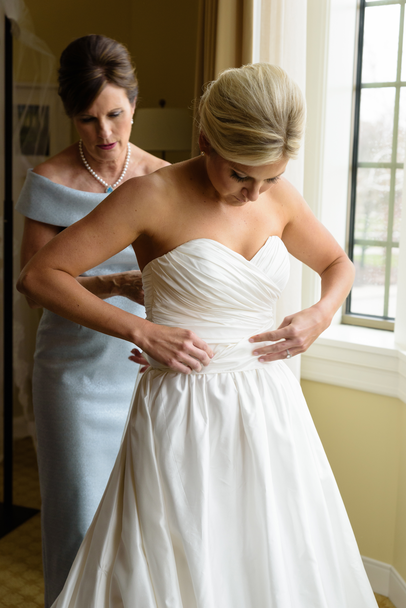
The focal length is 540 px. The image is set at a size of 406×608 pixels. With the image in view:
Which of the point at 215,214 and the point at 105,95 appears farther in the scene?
the point at 105,95

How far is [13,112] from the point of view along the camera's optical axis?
10.4ft

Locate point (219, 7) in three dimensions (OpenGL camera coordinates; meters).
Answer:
(0.07, 1.18, -2.18)

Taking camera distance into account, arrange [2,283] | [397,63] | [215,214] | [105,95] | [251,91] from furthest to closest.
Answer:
[2,283]
[397,63]
[105,95]
[215,214]
[251,91]

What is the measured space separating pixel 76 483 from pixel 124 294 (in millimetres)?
759

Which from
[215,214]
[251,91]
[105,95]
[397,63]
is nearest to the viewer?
[251,91]

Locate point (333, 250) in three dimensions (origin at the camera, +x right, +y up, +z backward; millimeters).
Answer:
(385, 158, -1612)

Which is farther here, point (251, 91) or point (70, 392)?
point (70, 392)

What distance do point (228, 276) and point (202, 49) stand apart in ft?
4.92

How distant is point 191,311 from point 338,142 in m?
1.43

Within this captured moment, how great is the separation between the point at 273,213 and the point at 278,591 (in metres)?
0.94

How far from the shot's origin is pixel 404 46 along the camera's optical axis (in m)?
2.36

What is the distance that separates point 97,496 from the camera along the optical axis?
2.06 metres

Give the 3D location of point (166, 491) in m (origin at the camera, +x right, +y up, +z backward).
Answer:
(-0.09, -0.44, -1.29)

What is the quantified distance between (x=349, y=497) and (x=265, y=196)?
151 cm

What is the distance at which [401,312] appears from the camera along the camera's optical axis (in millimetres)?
2186

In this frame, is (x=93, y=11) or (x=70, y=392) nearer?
(x=70, y=392)

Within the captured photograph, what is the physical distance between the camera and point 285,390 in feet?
4.75

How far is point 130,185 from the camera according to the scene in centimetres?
132

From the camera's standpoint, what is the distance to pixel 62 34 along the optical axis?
11.9 feet

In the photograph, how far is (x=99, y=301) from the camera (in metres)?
1.32

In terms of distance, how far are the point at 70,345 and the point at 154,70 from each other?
6.87ft

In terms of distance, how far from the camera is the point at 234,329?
1.38m
